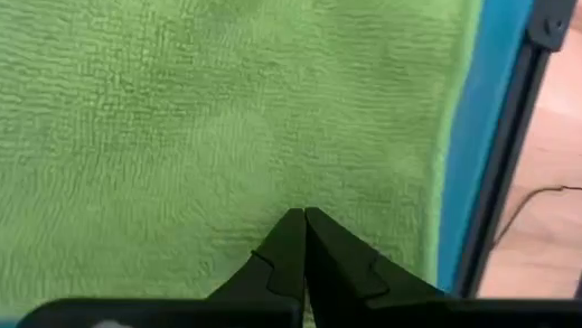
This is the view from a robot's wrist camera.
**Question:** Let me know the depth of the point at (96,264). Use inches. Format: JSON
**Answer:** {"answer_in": 4.2}

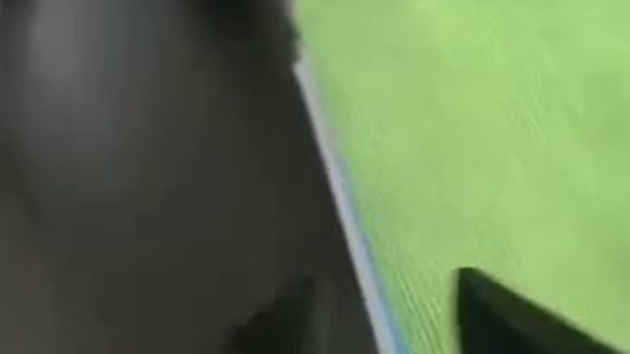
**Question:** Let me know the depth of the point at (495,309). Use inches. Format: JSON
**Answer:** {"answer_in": 3.3}

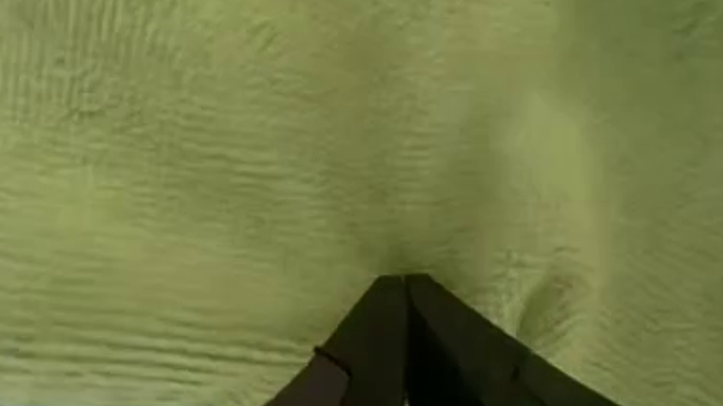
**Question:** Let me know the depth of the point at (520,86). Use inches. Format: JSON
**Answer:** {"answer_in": 4.9}

